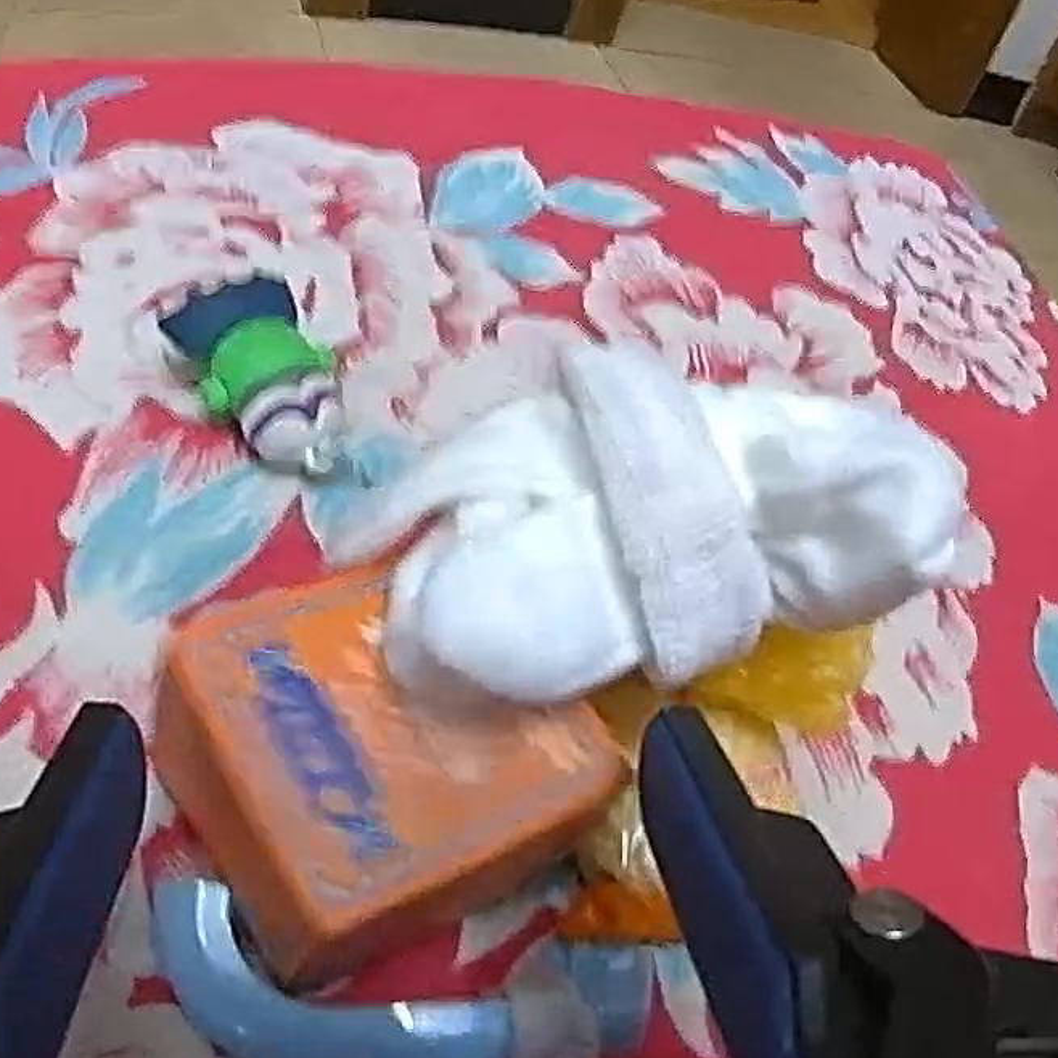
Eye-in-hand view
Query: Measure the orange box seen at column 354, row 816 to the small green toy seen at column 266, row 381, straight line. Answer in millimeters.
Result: 102 mm
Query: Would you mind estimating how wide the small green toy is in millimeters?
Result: 26 mm
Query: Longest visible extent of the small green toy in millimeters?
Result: 48 mm
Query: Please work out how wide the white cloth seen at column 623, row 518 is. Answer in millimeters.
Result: 46 mm
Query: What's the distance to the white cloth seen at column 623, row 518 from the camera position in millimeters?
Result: 120 mm
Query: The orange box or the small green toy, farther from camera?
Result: the small green toy
